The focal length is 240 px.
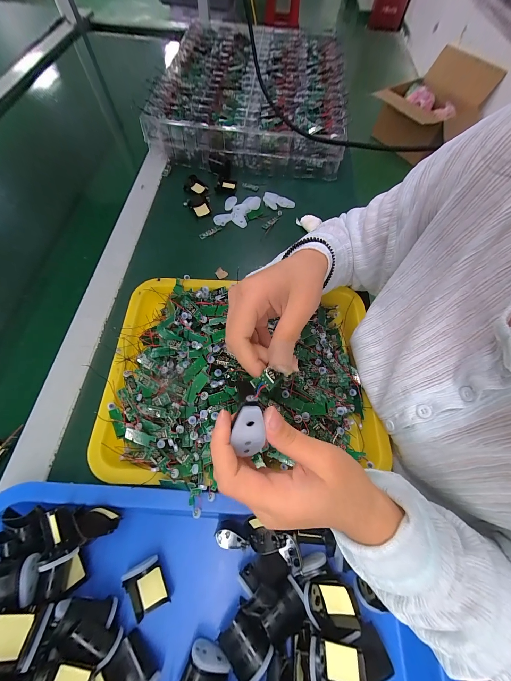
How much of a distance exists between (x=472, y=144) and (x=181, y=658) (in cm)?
50.2

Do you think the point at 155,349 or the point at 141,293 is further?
the point at 141,293

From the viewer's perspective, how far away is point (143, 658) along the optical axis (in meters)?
0.21

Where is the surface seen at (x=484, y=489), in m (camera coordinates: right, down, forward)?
(0.185, 0.121, 0.197)

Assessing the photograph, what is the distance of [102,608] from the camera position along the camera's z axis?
21.7 centimetres

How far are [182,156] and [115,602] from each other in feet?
2.30

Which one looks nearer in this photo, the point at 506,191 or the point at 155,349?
the point at 506,191

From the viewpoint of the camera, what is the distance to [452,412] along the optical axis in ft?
0.68

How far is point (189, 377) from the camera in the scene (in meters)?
0.26

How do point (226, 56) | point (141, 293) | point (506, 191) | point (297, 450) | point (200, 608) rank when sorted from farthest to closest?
point (226, 56) → point (141, 293) → point (200, 608) → point (506, 191) → point (297, 450)

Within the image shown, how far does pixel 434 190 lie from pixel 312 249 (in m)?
0.12

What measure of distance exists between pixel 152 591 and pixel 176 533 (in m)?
0.05

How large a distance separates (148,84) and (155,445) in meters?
0.68

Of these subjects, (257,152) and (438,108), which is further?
(438,108)

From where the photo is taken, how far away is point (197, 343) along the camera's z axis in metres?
0.27

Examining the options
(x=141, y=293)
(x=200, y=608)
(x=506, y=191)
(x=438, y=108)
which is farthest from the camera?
(x=438, y=108)

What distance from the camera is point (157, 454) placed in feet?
0.83

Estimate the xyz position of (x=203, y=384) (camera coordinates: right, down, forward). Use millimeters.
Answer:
(-55, 47, 257)

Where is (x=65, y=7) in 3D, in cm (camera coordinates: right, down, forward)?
(-57.0, -99.9, 72.9)

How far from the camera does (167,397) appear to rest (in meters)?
0.27

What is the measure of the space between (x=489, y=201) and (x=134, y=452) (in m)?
0.39

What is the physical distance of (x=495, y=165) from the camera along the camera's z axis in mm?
175

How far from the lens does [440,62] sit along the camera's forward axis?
161.2 centimetres
